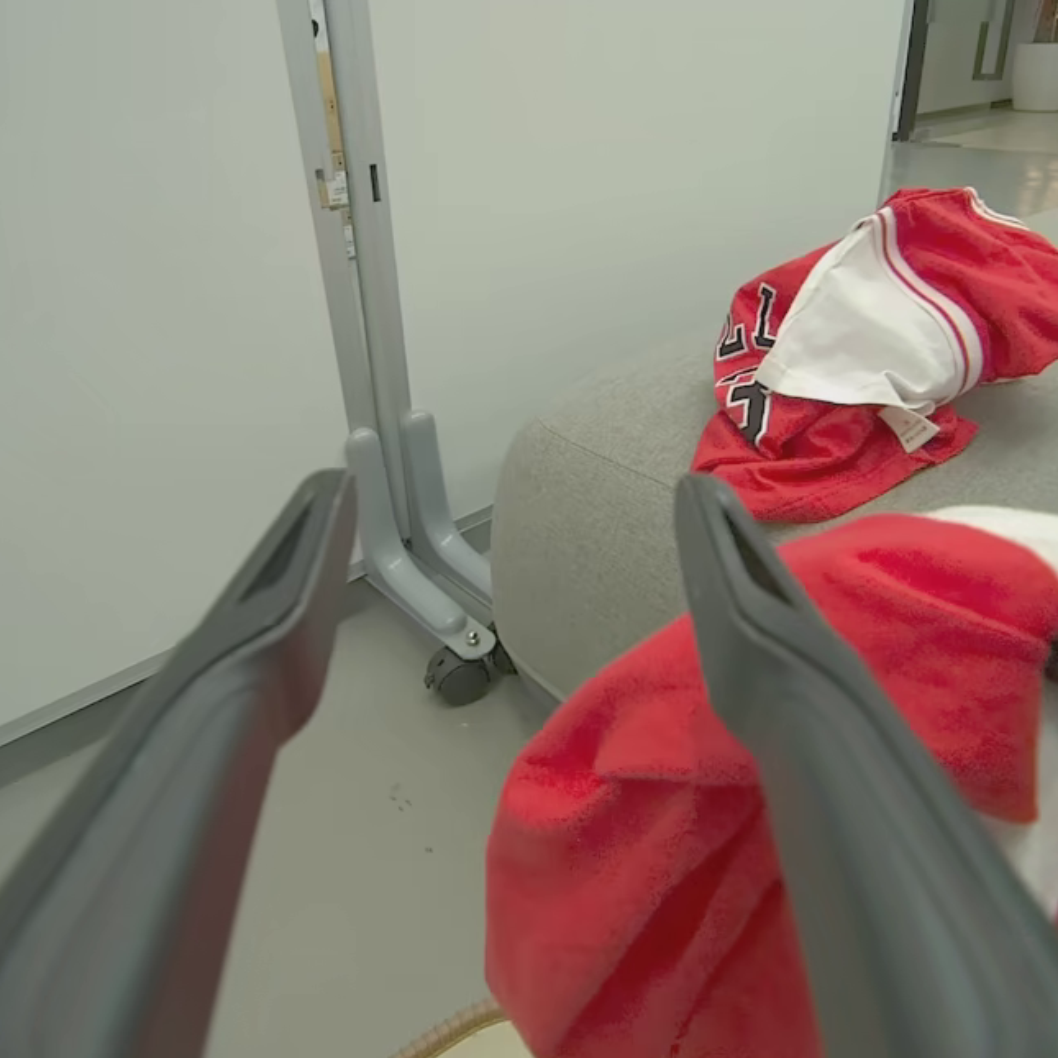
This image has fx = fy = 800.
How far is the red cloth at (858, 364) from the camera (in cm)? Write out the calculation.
Actual span ≈ 25.2 cm
Edges: (693, 464), (1051, 248)
Apparent span = √((1051 - 693)² + (464 - 248)²) = 418 px
Distance from the camera = focal length × actual span / apparent span = 800 × 25.2 / 418 = 48.2 cm
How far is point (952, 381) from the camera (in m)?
0.462
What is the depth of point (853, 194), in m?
1.285
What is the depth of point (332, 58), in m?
0.714
